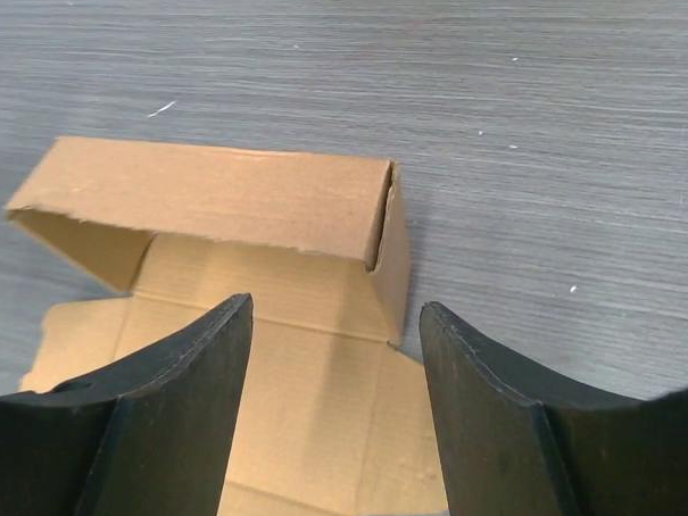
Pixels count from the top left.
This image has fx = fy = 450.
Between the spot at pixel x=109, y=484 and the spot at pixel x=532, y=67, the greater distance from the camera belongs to the spot at pixel x=532, y=67.
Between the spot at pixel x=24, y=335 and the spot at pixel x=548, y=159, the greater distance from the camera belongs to the spot at pixel x=24, y=335.
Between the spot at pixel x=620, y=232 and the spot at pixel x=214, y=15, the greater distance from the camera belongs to the spot at pixel x=214, y=15.
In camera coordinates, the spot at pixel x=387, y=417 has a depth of 23.4 centimetres.
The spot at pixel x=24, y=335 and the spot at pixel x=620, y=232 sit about 37.8 centimetres from each other.
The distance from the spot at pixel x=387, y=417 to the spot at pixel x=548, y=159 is 17.2 centimetres.
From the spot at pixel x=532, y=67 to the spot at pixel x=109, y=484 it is 30.3 centimetres.
